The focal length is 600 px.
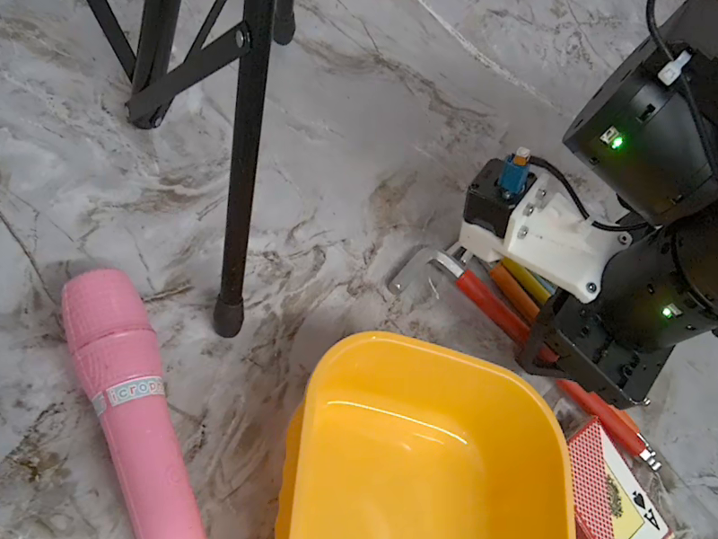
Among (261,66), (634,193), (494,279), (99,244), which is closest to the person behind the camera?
(261,66)

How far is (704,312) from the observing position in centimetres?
32.0

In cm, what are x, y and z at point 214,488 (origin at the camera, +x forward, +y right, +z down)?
(31.5, -8.1, 11.4)

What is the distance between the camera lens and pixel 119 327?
11.35 inches

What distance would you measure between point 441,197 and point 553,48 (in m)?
0.244

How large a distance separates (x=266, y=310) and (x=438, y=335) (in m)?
0.127

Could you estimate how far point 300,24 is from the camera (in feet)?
1.679

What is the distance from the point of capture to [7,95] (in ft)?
1.204

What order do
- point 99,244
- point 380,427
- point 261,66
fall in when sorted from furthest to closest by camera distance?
1. point 380,427
2. point 99,244
3. point 261,66

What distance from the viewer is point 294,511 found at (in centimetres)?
26.4

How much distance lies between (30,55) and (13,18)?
28 mm

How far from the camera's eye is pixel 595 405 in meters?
0.451

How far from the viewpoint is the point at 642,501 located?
1.388 ft

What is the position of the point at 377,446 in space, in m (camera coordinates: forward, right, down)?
(0.366, 0.010, 0.104)

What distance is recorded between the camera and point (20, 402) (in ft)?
0.950

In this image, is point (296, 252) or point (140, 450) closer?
point (140, 450)

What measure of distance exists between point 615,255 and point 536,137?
0.240 m

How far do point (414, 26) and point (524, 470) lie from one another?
0.374 meters

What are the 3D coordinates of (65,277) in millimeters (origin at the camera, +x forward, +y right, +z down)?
(332, -170, 5)

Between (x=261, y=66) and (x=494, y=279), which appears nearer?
(x=261, y=66)

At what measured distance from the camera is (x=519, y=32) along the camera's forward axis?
639mm

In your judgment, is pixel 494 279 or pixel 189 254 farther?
pixel 494 279

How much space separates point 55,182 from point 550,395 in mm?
365
